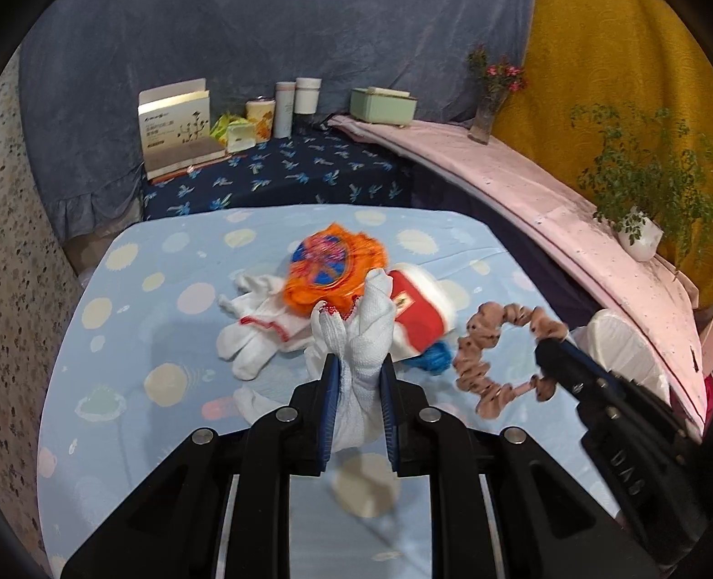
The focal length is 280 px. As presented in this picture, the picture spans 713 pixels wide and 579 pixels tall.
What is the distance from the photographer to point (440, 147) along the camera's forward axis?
73.1cm

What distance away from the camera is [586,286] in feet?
1.327

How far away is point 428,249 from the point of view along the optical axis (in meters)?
0.398

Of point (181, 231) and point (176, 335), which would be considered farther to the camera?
point (181, 231)

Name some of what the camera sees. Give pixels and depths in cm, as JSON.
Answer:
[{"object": "pale blue dotted tablecloth", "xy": [129, 357], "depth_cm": 21.1}, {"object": "white knit glove", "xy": [364, 329], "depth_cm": 12.0}]

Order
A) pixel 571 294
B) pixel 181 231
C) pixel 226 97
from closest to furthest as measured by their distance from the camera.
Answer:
pixel 181 231
pixel 571 294
pixel 226 97

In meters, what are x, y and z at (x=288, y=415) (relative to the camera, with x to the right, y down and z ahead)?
(-0.021, 0.038, 0.077)

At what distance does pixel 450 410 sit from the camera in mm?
228

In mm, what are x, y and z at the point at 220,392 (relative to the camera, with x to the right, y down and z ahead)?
(-118, 89, 210)

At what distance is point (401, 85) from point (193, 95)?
747mm

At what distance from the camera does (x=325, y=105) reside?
0.815m

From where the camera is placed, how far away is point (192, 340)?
24.0cm

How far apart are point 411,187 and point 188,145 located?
0.678 m

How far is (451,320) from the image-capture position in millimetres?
265

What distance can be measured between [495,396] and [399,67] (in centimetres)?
110.4

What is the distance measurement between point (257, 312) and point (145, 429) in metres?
0.157

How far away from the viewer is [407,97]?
0.747m
